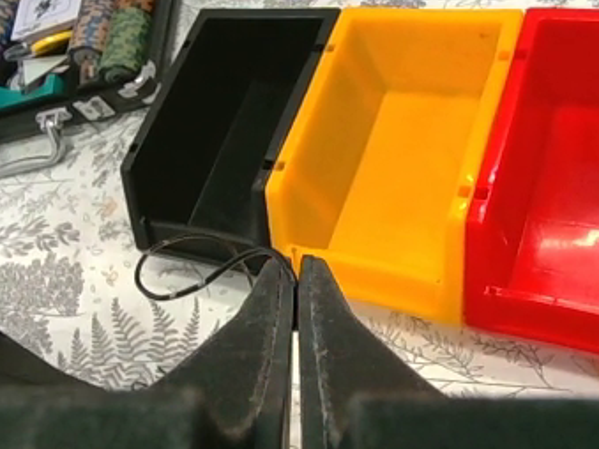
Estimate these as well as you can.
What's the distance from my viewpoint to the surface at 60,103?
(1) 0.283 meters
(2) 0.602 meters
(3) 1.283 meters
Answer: (2)
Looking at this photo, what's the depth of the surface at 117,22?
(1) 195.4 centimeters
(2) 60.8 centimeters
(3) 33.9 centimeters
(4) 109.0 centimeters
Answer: (2)
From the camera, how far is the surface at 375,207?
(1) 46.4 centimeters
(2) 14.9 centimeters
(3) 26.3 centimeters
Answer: (1)
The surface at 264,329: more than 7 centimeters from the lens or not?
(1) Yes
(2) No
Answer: (1)
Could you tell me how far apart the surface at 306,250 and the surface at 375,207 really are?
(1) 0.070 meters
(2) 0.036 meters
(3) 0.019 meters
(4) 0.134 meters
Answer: (1)
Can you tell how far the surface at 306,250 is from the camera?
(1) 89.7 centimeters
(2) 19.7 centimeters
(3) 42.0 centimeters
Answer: (3)
